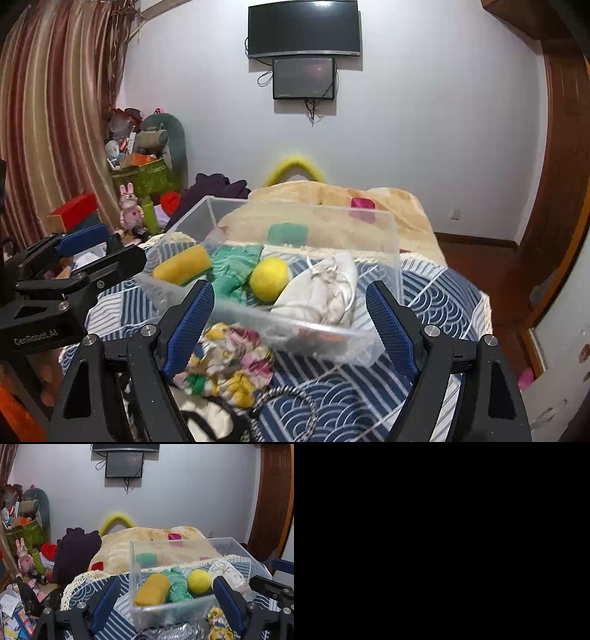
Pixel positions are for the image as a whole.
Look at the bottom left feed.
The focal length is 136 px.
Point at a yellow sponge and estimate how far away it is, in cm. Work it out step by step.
Pixel: (152, 592)
Edges: (141, 585), (166, 597)
Apparent size = √((166 − 141)² + (597 − 585)²) = 28 px
Real size ≈ 4.0 cm
Depth = focal length × real size / apparent size = 136 × 4.0 / 28 = 19.4 cm
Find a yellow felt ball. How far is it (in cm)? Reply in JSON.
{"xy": [199, 580], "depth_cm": 24.2}
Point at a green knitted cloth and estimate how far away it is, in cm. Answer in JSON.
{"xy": [178, 588], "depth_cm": 22.9}
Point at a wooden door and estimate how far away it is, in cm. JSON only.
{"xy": [274, 498], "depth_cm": 150.9}
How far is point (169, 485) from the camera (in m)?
1.502
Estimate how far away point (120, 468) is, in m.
1.203
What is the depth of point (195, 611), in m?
0.184
